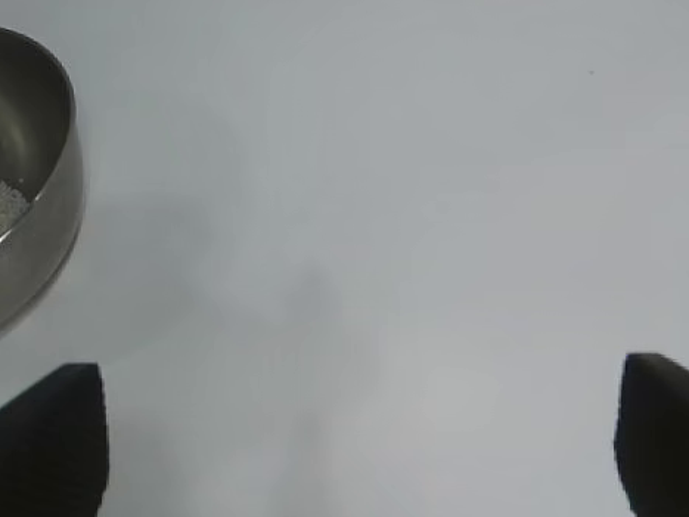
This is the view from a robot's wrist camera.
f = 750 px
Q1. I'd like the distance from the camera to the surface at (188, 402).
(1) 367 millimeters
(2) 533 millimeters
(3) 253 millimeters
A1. 1

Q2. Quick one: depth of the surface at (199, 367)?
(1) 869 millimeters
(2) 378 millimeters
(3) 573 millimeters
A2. 2

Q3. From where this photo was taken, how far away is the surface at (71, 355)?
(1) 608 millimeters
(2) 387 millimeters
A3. 2

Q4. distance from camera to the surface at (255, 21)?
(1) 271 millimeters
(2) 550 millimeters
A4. 2

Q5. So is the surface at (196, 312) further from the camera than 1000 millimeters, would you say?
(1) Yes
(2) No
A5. 2

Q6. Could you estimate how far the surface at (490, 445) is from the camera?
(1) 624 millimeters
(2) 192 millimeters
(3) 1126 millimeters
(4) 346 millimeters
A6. 4

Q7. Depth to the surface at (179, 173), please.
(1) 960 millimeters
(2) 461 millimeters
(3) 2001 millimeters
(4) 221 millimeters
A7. 2

